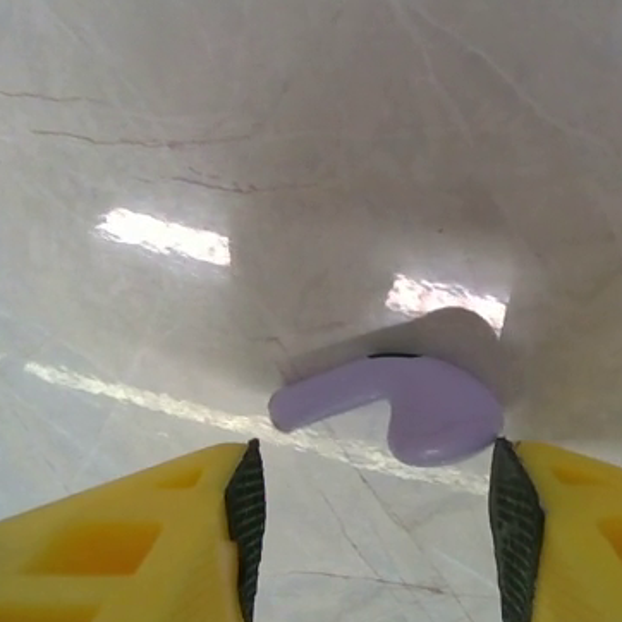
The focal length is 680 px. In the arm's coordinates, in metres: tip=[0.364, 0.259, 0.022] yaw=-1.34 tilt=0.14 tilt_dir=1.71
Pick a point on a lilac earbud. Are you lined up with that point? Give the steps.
Lilac earbud: pixel (399, 401)
Where the gripper would land: (381, 443)
Error right in the picture ≈ 0.003 m
Error up in the picture ≈ 0.008 m
Picture right, in the arm's axes = (cos(yaw), sin(yaw)) = (cos(-1.34), sin(-1.34)) = (0.229, -0.973)
Picture up, in the arm's axes = (-sin(yaw), cos(yaw)) = (0.973, 0.229)
Move = error right * picture right + error up * picture up = 0.003 * (0.229, -0.973) + 0.008 * (0.973, 0.229) = (0.008, -0.001) m
New position = tip + move = (0.364, 0.259) + (0.008, -0.001) = (0.372, 0.258) m
Distance to move = sqrt(0.008^2 + (-0.001)^2) = 0.008 m
Lined up (within 0.02 m)? 0.008 < 0.02, so yes
